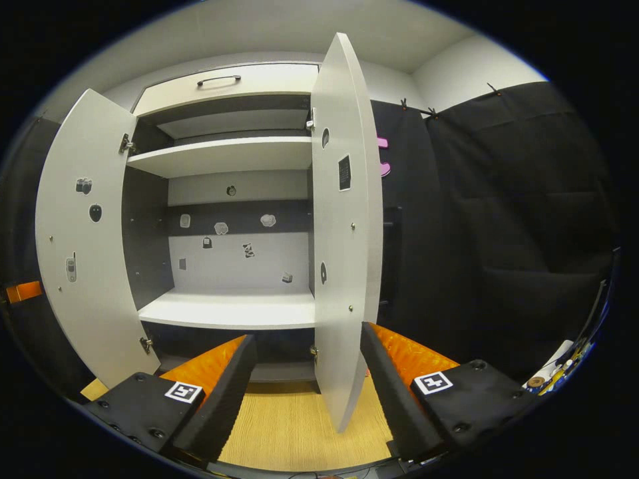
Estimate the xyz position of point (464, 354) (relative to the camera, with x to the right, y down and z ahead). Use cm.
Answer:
(72.1, 61.2, 70.2)

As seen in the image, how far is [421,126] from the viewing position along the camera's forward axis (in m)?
0.68

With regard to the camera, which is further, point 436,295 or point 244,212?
point 436,295

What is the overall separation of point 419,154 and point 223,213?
29.51 inches

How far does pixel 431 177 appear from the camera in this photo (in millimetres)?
712

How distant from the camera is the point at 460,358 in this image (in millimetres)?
707

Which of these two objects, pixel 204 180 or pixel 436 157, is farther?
pixel 436 157

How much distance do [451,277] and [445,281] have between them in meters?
0.03

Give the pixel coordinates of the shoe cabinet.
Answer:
[234,159]

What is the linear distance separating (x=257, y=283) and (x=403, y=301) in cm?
66.4

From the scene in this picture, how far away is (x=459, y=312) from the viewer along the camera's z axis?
702 millimetres

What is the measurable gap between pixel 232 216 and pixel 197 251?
76 millimetres

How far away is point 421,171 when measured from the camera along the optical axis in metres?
0.70

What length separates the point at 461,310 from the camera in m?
0.70

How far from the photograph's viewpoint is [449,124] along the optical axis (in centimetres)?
64.5

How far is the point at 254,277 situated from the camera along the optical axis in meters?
0.29

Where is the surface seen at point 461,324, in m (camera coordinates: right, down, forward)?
(0.630, 0.411, 0.706)
